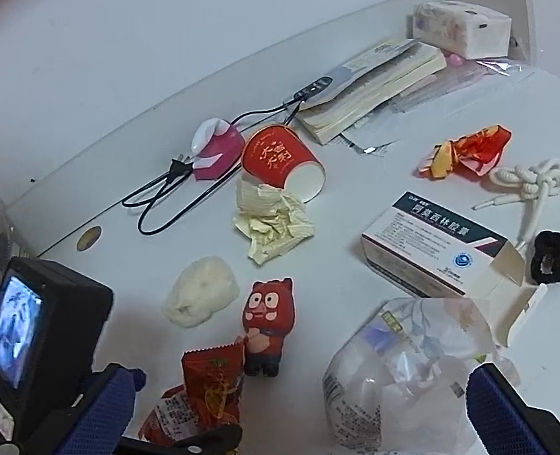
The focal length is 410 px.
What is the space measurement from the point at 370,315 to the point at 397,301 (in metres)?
0.033

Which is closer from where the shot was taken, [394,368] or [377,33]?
[394,368]

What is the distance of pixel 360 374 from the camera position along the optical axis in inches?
10.13

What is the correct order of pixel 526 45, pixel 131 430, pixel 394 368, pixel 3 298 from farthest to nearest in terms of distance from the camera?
pixel 526 45
pixel 131 430
pixel 394 368
pixel 3 298

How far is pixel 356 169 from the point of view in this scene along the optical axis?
0.447 m

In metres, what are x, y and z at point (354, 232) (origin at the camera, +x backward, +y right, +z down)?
(-0.382, 0.070, 0.004)

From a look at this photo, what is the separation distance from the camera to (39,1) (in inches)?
16.08

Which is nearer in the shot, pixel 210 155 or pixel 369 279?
pixel 369 279

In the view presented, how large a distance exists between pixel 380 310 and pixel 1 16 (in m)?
0.576

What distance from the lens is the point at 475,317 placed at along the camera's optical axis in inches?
8.89

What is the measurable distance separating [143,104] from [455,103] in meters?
0.424

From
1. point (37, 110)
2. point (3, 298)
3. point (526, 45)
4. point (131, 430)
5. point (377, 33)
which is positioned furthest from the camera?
point (377, 33)

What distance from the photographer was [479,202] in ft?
1.148

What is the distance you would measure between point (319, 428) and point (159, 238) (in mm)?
318

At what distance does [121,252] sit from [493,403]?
0.492 meters

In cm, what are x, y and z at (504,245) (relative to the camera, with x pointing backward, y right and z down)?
(-26.1, 16.1, 1.1)

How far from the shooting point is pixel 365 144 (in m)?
0.463

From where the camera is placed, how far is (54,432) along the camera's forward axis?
7.5 centimetres

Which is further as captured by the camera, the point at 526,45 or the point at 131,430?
the point at 526,45

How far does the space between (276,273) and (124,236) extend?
0.847 ft

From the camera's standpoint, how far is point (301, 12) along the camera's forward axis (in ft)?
1.771

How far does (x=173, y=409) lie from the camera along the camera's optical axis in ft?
0.913

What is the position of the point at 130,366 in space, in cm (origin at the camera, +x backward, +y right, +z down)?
(-36.6, -14.8, 13.4)
